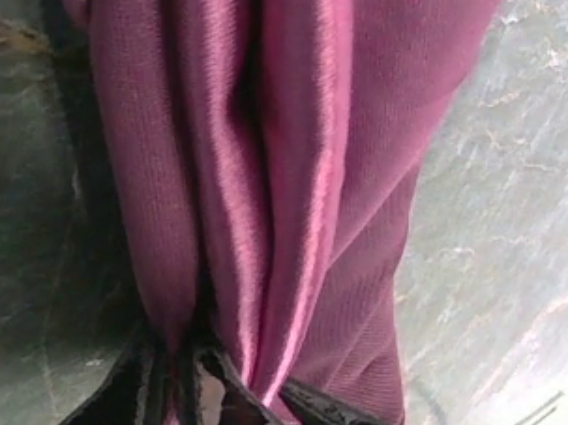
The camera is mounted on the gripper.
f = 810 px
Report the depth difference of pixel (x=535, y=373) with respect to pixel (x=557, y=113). about 28.3cm
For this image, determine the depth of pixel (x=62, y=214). about 11.4cm
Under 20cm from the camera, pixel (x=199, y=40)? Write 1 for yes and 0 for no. 1
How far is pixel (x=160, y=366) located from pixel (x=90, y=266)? about 2.0cm
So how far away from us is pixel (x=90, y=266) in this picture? about 12.5cm
